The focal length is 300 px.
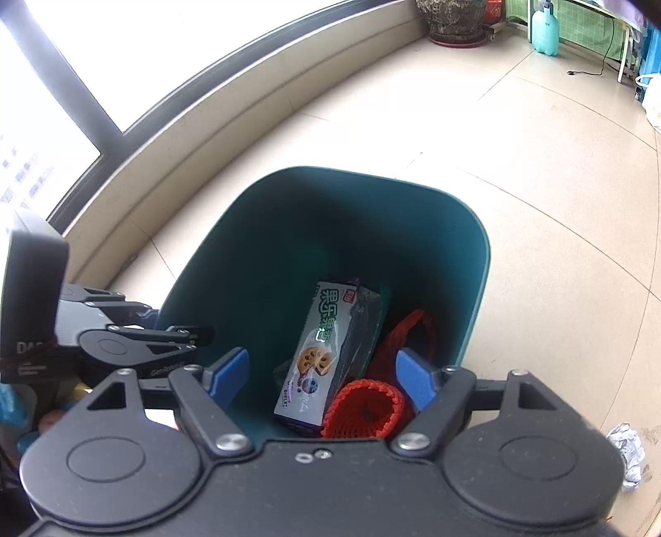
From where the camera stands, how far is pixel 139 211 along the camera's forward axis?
808 mm

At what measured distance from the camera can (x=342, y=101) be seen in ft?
2.69

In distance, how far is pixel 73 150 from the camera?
0.61m

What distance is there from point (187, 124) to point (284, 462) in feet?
3.08

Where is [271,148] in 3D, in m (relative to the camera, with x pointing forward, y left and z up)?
(0.806, 0.149, 0.374)

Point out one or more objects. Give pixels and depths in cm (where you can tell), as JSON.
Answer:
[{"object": "teal trash bin", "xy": [475, 264]}, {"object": "tiled floor", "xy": [558, 174], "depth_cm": 47.7}, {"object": "crumpled white paper wad", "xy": [628, 452]}, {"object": "biscuit wrapper", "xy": [316, 355]}, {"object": "orange foam fruit net", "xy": [364, 409]}]

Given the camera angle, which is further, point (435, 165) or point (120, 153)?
point (120, 153)

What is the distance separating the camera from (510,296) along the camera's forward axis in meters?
0.40

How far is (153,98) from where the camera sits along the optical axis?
691mm

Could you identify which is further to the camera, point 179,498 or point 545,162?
point 545,162

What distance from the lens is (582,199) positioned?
0.43m

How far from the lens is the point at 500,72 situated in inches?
28.07

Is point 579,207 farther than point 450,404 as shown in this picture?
Yes

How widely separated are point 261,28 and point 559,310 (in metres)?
1.08

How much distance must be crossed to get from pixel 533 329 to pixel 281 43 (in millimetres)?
1016

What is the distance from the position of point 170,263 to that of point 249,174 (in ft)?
1.03

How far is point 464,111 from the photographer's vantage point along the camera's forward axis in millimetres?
648

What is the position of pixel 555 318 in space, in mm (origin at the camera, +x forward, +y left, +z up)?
(364, -334, -50)
